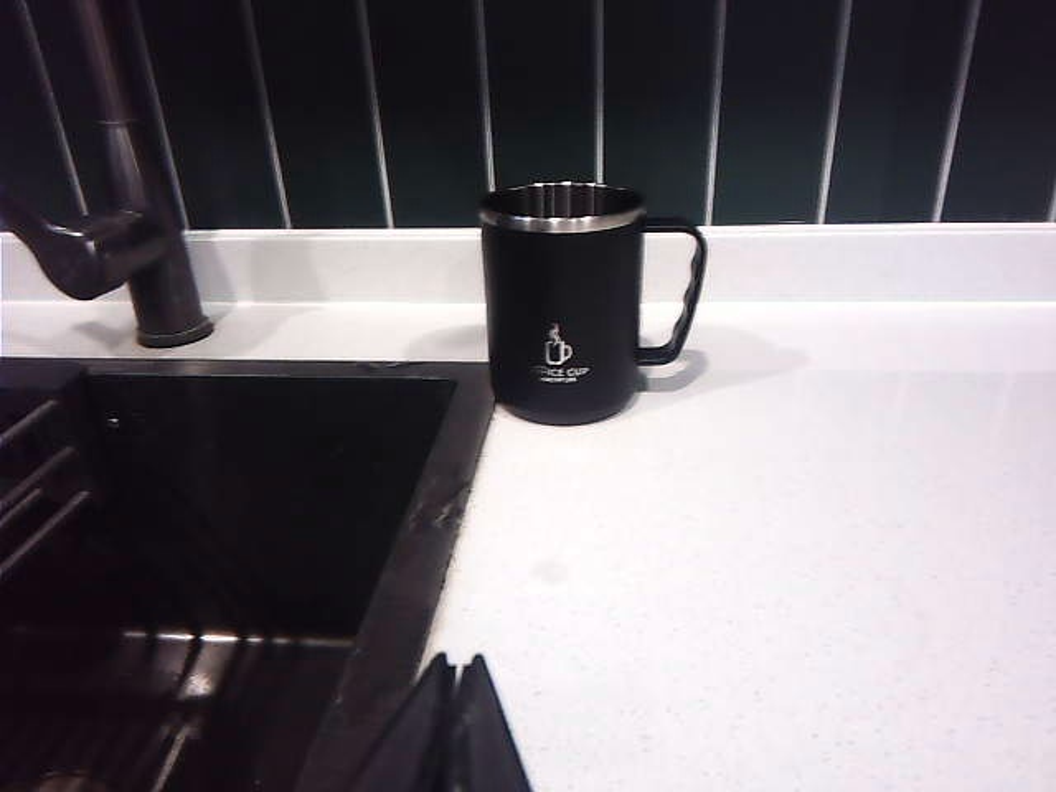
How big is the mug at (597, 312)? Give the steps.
Real size ≈ 12.9 cm
Endpoints: (590, 184), (603, 418)
Apparent size = sqrt((603 - 590)^2 + (418 - 184)^2) = 234 px
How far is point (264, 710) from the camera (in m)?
0.485
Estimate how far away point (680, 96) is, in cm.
49.9
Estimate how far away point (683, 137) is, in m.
0.510
